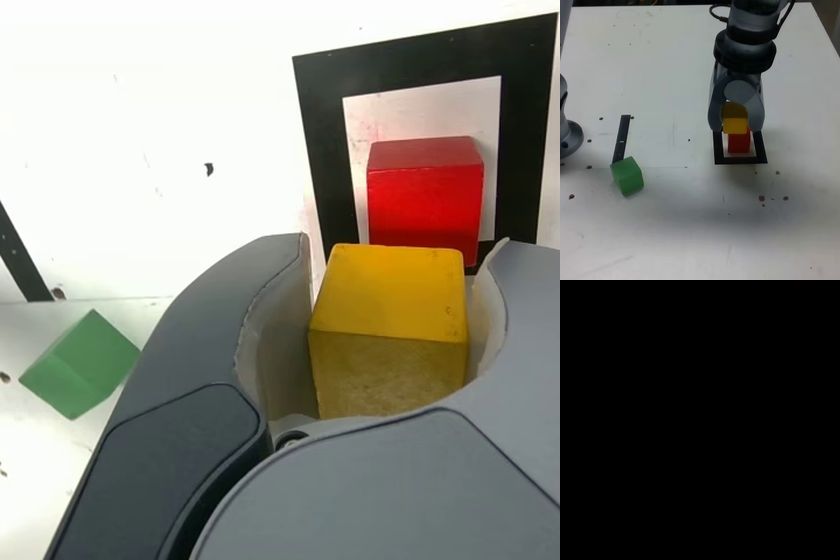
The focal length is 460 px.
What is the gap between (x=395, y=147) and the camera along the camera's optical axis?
180mm

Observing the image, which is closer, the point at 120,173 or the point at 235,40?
the point at 235,40

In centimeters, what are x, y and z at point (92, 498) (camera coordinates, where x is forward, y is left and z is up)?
(6.3, 2.5, -3.0)

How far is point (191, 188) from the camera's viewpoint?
223 mm

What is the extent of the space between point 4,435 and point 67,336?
7.17 inches

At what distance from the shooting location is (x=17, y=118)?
22.4cm

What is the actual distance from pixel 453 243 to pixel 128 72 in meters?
0.154

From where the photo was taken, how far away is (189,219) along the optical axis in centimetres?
23.2

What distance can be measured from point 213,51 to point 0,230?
0.162 m

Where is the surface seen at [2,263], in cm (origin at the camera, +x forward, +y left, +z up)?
(27.5, 16.2, 1.0)

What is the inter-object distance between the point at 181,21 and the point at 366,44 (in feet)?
0.246

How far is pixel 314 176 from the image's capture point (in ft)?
0.674

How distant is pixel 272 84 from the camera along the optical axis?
189 millimetres

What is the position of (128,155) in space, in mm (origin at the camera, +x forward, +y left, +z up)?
(221, 72, 59)

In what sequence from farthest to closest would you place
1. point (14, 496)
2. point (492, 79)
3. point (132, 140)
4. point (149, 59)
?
point (14, 496), point (132, 140), point (149, 59), point (492, 79)

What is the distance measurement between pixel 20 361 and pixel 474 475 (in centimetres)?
33.5

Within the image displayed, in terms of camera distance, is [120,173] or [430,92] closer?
[430,92]

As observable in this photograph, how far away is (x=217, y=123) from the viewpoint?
0.665 ft

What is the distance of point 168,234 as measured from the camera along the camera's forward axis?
0.239 meters

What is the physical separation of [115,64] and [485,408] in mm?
203

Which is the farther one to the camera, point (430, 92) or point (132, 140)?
point (132, 140)

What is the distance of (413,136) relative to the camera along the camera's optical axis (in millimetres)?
187

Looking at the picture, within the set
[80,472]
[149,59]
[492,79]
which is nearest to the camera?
[492,79]
